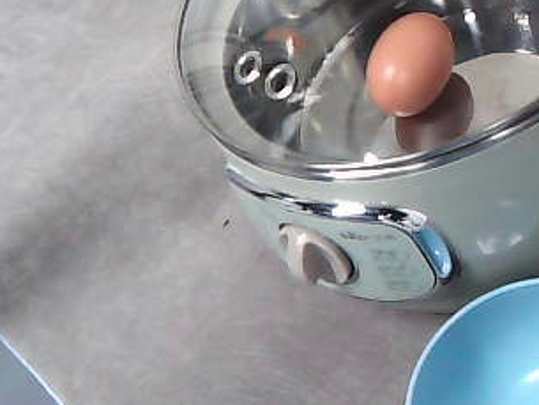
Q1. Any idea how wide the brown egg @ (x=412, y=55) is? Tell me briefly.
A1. The brown egg @ (x=412, y=55) has a width of 4.2 cm.

